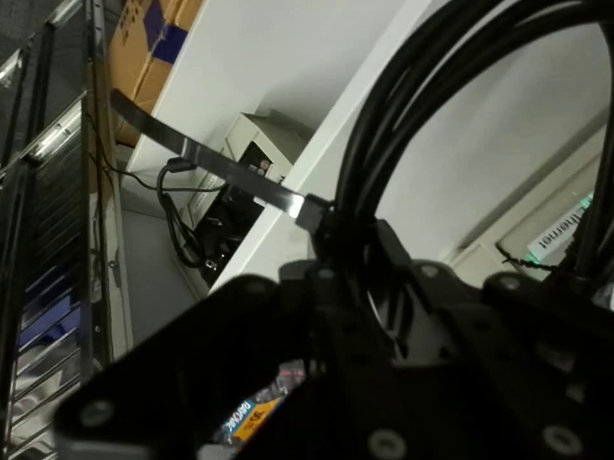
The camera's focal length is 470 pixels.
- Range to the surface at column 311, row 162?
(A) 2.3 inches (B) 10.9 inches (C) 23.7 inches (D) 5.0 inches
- B
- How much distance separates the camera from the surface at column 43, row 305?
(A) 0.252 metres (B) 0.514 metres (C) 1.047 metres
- B
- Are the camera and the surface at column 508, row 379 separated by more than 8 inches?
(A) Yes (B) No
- B
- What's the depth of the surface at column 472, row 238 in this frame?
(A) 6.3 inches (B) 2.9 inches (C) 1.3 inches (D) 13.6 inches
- D
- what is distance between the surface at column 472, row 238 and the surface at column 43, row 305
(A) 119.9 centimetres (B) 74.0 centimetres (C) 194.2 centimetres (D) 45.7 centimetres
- D
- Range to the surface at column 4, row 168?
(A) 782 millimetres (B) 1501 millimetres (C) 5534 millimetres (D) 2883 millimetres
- A
